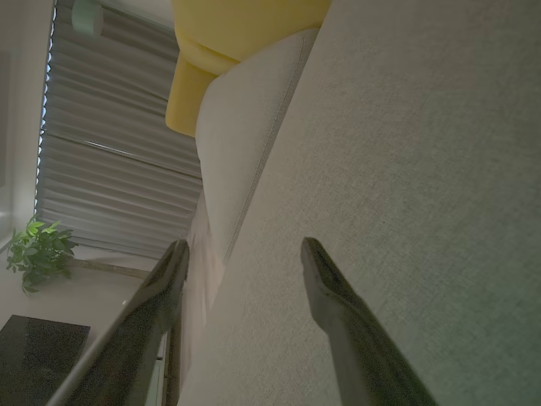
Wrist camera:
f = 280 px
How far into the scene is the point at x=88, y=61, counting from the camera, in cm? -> 295.7 centimetres
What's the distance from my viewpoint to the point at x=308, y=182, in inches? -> 10.2 inches
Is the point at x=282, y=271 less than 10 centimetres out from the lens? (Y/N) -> N
